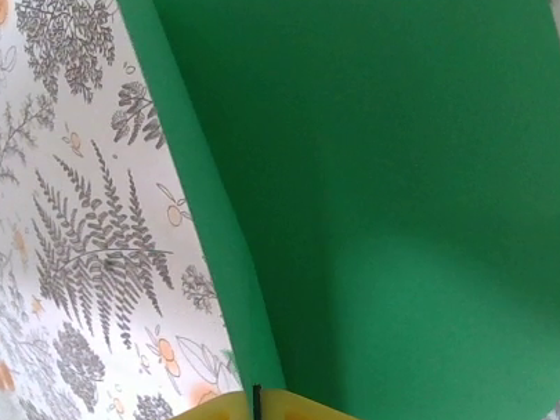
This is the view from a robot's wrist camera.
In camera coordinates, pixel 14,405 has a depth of 0.459 m.
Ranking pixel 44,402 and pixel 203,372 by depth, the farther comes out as pixel 44,402.
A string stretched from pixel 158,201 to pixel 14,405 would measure 0.366 m.
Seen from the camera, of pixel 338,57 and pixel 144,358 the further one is pixel 144,358.
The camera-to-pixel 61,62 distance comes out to 0.224 m.
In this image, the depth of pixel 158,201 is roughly 0.199 m.
